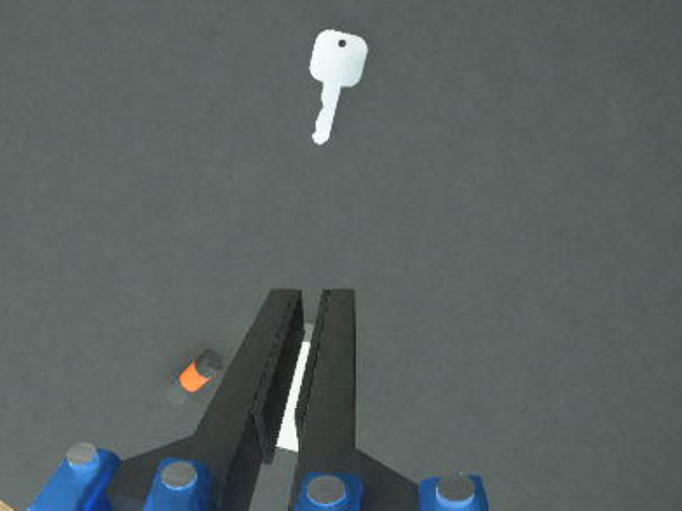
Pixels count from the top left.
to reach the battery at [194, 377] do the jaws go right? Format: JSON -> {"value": false}
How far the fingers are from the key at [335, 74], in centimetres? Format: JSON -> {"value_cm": 13.6}
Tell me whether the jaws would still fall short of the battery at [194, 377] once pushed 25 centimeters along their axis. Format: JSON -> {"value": false}
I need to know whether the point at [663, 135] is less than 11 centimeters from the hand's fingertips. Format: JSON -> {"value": false}
